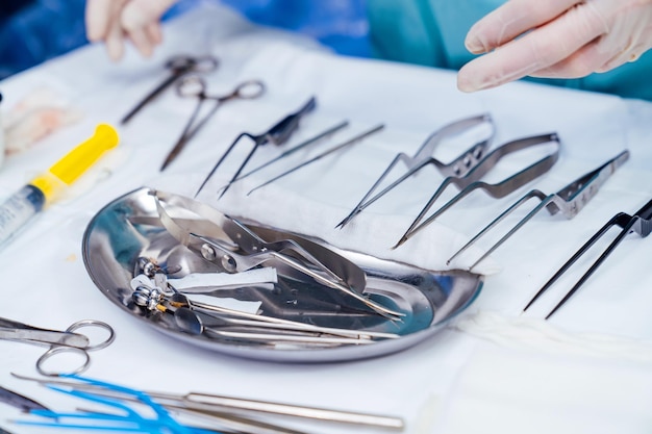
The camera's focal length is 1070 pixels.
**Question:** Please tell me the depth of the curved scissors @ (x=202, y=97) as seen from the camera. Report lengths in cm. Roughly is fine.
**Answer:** 91 centimetres

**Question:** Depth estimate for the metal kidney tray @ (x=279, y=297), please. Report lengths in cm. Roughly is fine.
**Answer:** 63 centimetres

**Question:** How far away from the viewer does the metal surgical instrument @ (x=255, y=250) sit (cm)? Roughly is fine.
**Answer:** 66 centimetres

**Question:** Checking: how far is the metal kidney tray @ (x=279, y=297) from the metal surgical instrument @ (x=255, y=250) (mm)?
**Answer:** 42 millimetres

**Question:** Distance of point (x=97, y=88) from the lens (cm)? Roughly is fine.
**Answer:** 96 centimetres

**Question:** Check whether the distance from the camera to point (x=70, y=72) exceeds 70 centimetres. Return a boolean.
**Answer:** True

